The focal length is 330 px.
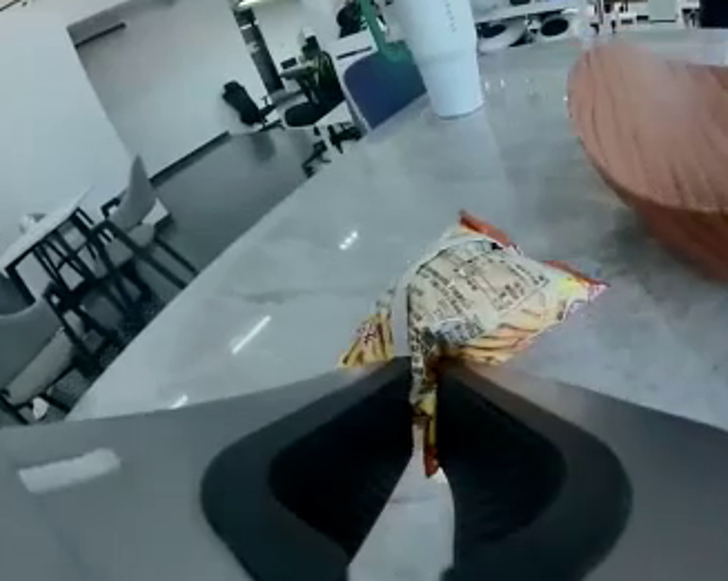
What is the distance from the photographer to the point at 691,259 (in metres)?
0.132

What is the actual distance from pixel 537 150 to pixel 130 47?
5.995 meters

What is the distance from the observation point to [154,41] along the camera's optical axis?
390.8cm

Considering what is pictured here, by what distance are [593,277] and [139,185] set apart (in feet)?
6.184

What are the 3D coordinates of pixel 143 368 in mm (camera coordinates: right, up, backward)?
(-185, -72, -277)

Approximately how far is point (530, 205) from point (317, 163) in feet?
8.460

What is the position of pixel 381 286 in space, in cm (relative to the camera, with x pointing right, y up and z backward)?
(1.2, 0.3, -23.1)

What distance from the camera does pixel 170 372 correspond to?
0.258 m

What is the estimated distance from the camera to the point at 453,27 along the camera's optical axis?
0.306m

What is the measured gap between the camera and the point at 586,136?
5.57 inches

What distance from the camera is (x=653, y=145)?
148 millimetres

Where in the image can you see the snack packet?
(473, 294)

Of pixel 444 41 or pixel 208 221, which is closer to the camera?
pixel 444 41

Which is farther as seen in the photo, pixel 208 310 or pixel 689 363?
pixel 208 310

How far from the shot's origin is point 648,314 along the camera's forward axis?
0.132 metres

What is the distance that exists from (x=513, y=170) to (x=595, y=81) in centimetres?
11.2

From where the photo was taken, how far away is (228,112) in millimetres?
5065

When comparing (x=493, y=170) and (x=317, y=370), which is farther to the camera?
(x=493, y=170)
